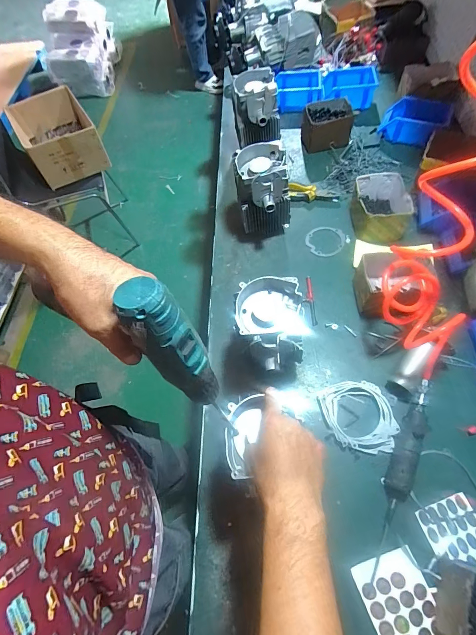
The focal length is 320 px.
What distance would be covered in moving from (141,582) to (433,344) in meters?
0.599

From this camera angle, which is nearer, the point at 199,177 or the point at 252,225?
the point at 252,225

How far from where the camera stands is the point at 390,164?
953 mm

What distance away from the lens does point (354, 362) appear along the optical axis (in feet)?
2.308

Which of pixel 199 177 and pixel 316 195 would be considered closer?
pixel 316 195

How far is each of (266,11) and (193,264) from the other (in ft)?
3.661

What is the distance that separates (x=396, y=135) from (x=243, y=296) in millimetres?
786

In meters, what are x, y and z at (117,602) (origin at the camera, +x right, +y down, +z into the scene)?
(-0.099, 0.232, 0.260)

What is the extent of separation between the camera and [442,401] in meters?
0.634

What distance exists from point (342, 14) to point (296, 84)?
1.062 feet

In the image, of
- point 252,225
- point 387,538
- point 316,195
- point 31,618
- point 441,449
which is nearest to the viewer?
point 31,618

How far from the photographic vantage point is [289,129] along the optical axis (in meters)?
1.106

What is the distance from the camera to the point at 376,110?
1.142 meters

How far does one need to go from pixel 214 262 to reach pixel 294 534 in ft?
2.188

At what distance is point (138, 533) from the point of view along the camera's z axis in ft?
1.128

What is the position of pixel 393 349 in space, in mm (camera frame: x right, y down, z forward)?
(337, 69, 693)

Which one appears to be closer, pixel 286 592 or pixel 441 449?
pixel 286 592

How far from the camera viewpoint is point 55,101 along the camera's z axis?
1.448m

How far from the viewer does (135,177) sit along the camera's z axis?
6.830 ft

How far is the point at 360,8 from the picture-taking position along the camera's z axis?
1154mm

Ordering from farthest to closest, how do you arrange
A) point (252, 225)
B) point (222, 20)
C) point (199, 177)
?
point (199, 177), point (222, 20), point (252, 225)

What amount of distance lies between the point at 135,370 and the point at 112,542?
4.094 ft

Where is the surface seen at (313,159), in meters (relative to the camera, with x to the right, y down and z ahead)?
(0.238, -0.500, 1.007)
